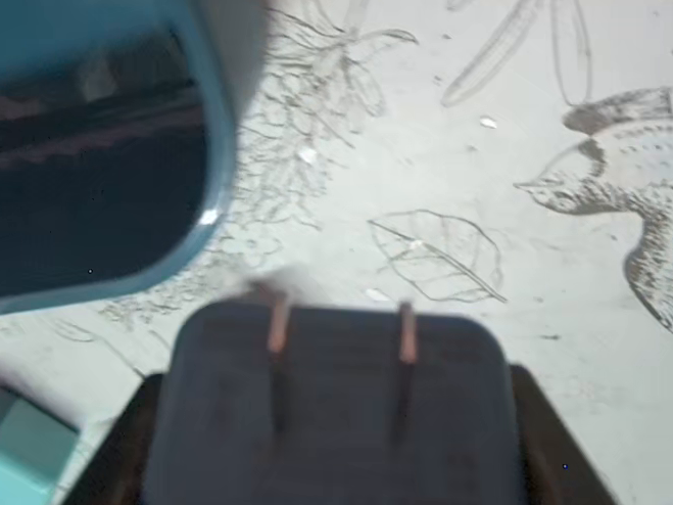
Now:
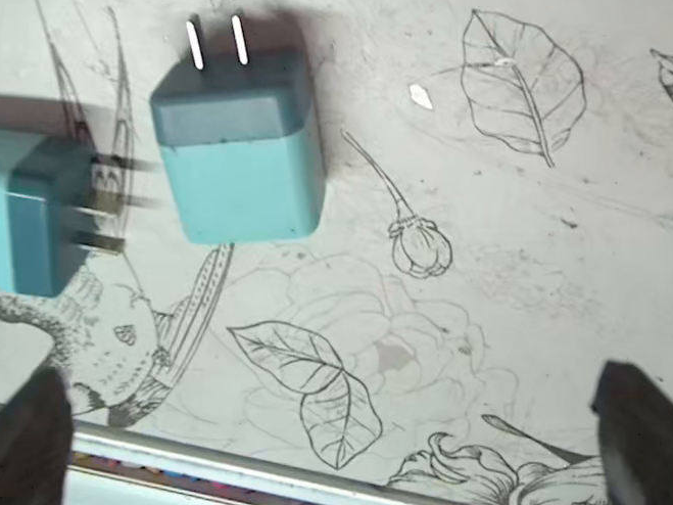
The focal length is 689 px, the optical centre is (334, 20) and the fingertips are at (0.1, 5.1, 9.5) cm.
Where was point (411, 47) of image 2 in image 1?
[346, 265]
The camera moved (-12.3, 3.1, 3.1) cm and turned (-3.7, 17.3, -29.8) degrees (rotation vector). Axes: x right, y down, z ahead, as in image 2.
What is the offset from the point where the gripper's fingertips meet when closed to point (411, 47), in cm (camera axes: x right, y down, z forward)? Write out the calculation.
In image 1: (346, 265)
Lens distortion: small
Corrected for the turn = (346, 265) rotated by (3.7, -17.3, 29.8) degrees = (23, 150)
Parallax in x = 23 − 411 = -388 px
Pixels from centre = 23 − 334 = -311 px
Depth = (focal length × move right − pixels from centre × move ahead) ÷ parallax = (689 × (-12.3) − (-311) × 3.1) ÷ (-388) = (-8474.7 − (-964.1)) ÷ (-388) = -7510.6 ÷ (-388) = 19.4 cm
Right of the camera = (x − centre x) × depth ÷ focal length = (411 − 334) × 19.4 ÷ 689 = 2.2 cm
Down from the camera = (y − centre y) × depth ÷ focal length = (47 − 20) × 19.4 ÷ 689 = 0.8 cm
Offset = (right, down, depth) − fingertips = (2.2, 0.8, 19.4) − (0.1, 5.1, 9.5) = (2.1, -4.3, 9.9) cm
Between the fingers? no
